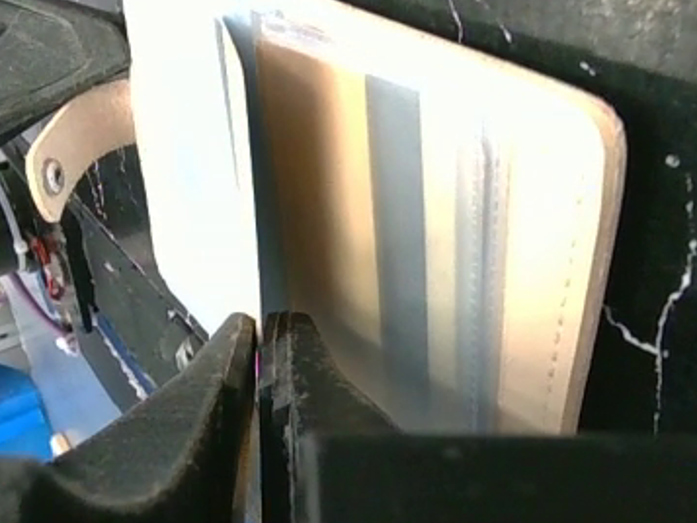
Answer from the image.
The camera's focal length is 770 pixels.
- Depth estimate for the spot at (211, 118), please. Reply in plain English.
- The estimated depth of the spot at (211, 118) from the camera is 17cm.
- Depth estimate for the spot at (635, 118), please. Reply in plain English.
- The estimated depth of the spot at (635, 118) from the camera is 9cm.
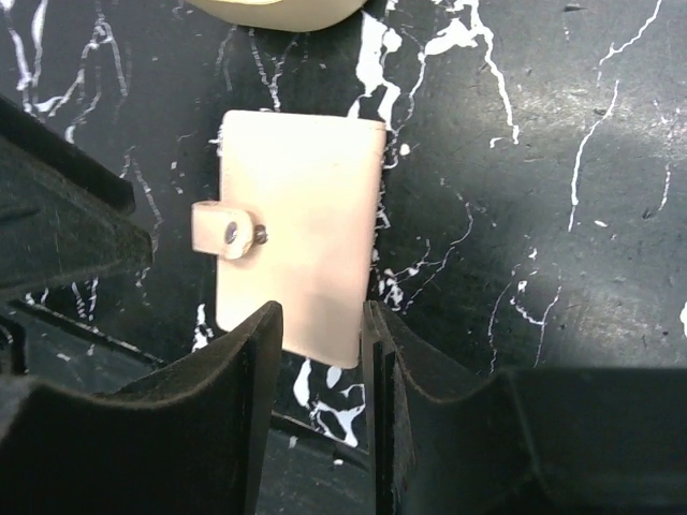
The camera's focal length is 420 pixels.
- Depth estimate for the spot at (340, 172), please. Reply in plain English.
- The estimated depth of the spot at (340, 172) from the camera is 17cm.
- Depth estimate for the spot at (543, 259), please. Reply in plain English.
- The estimated depth of the spot at (543, 259) from the camera is 16cm.
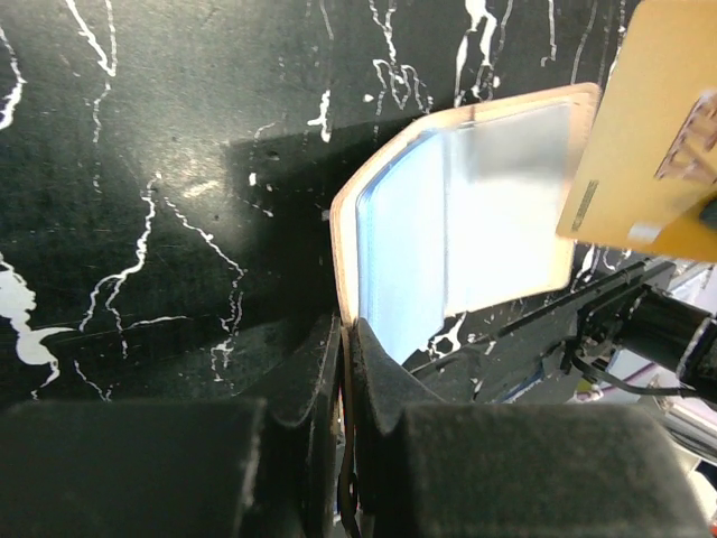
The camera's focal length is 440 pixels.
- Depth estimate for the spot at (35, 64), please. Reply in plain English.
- The estimated depth of the spot at (35, 64) from the camera is 9cm.
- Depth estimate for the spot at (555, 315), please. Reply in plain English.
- The estimated depth of the spot at (555, 315) from the camera is 34cm.
